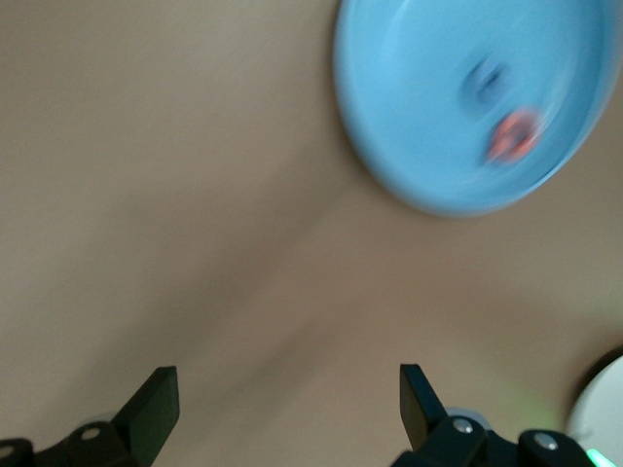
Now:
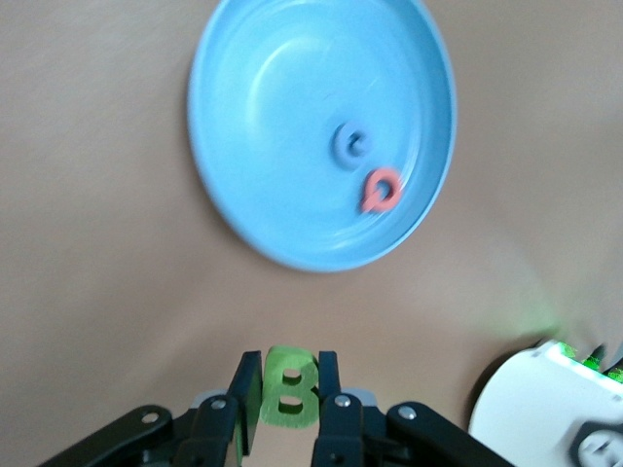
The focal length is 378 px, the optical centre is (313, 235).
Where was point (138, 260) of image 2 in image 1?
[275, 175]
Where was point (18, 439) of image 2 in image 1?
[169, 313]
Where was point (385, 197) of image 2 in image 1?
[517, 144]
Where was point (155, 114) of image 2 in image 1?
[304, 39]
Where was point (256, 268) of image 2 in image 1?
[377, 199]
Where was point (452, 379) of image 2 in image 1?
[561, 357]
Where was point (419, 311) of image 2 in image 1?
[535, 275]
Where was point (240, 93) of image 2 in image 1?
[384, 23]
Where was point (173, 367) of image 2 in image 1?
[292, 280]
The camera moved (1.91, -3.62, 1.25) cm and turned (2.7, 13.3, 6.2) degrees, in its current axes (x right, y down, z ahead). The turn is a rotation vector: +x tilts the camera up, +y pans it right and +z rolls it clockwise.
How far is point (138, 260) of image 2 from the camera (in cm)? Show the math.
Same point in image 1: (275, 175)
Lens distortion: small
Without the rotation = (275, 175) rotated by (-2.7, -13.3, -6.2) degrees = (177, 200)
Disparity in y = 200 - 260 = -60 px
Pixels from centre = 200 - 235 = -35 px
Depth = (focal length × move down - pixels from centre × move ahead) / disparity = (378 × (-3.62) - (-35) × 1.25) / (-60) = (-1368.36 - (-43.75)) / (-60) = -1324.61 / (-60) = 22.1 cm
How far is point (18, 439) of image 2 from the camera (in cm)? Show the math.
Same point in image 1: (169, 313)
Lens distortion: small
Without the rotation = (169, 313) rotated by (-2.7, -13.3, -6.2) degrees = (66, 366)
Disparity in y = 366 - 439 = -73 px
Pixels from centre = 366 - 235 = 131 px
Depth = (focal length × move down - pixels from centre × move ahead) / disparity = (378 × (-3.62) - 131 × 1.25) / (-73) = (-1368.36 - 163.75) / (-73) = -1532.11 / (-73) = 21.0 cm
